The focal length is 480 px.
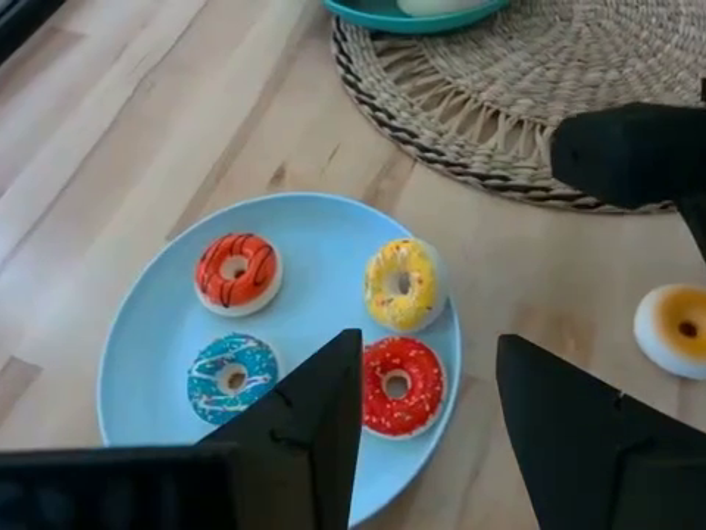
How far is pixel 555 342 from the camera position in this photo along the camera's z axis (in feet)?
0.830

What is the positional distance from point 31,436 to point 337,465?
0.898 ft

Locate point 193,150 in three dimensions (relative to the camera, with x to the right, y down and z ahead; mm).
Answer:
(-113, -81, 351)

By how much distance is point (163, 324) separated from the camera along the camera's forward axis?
287 mm

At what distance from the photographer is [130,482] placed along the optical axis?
0.036m

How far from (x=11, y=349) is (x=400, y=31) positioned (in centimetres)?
33.0

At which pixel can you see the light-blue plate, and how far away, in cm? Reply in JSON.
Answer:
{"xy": [153, 346], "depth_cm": 28.1}

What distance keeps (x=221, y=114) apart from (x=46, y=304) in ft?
0.569

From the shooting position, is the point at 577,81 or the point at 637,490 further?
the point at 577,81

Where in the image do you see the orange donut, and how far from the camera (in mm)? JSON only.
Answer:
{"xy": [690, 330], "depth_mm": 232}

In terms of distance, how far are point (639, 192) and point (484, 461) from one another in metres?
0.148

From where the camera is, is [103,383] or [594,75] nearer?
[103,383]

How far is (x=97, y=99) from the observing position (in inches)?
15.32

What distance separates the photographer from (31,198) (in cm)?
35.2

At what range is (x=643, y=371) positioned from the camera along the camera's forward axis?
0.782ft

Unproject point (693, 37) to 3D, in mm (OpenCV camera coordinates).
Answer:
(251, -168, 330)

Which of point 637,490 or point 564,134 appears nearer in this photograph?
point 637,490

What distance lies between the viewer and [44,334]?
30.2 centimetres

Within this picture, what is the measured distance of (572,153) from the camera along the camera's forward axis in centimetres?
18.2
